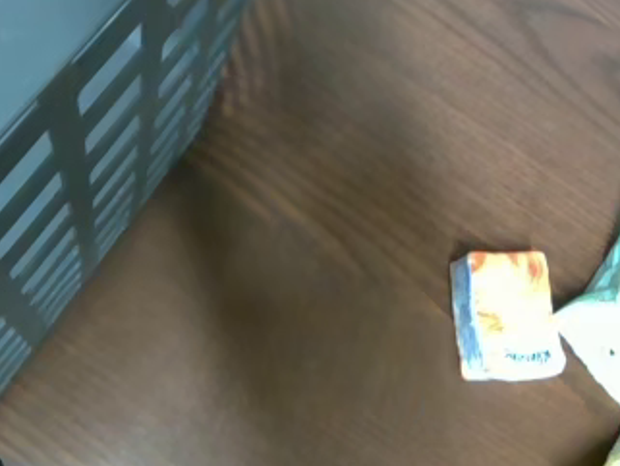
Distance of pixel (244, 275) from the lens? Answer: 36.5 centimetres
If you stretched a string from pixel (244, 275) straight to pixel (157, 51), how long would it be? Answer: 20.2 centimetres
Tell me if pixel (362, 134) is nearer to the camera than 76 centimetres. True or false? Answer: true
